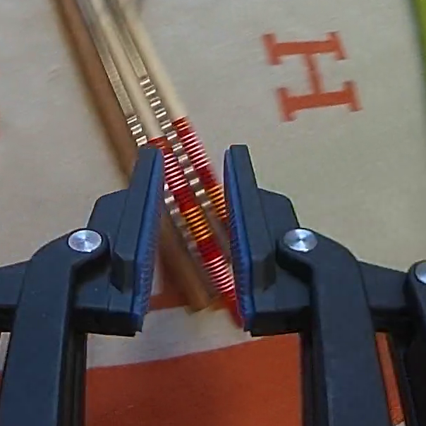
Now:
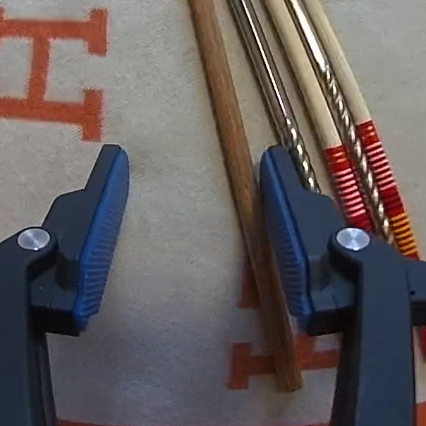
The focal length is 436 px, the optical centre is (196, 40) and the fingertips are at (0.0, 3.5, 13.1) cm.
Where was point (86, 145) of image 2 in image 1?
out of view
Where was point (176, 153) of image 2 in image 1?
[53, 146]
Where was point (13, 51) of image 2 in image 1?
out of view
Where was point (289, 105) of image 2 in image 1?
[133, 107]
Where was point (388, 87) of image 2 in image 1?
[205, 90]
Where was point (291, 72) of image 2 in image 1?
[123, 84]
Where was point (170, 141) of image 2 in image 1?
[47, 138]
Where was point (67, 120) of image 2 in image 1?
out of view
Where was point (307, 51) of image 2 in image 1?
[132, 66]
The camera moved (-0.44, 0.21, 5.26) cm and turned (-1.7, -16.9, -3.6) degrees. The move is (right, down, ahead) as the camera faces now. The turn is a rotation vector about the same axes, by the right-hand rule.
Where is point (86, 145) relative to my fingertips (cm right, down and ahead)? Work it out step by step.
In image 1: out of view, so can't triangulate
Depth by eye ≈ 13.8 cm
Right of the camera ≈ -3.6 cm
Down from the camera ≈ 3.5 cm
Offset = (right, down, depth) − fingertips = (-3.6, 3.5, 13.8) − (0.0, 3.5, 13.1) = (-3.6, 0.0, 0.7) cm
Between the fingers? maybe
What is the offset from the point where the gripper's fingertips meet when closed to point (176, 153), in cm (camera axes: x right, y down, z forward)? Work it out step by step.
In image 1: (53, 146)
Lens distortion: too large to triangulate
Depth by eye ≈ 13.8 cm
Right of the camera = (x − centre x) × depth ÷ focal length = (176 − 196) × 13.8 ÷ 436 = -0.6 cm
Down from the camera = (y − centre y) × depth ÷ focal length = (153 − 40) × 13.8 ÷ 436 = 3.6 cm
Offset = (right, down, depth) − fingertips = (-0.6, 3.6, 13.8) − (0.0, 3.5, 13.1) = (-0.6, 0.1, 0.7) cm
Between the fingers? maybe
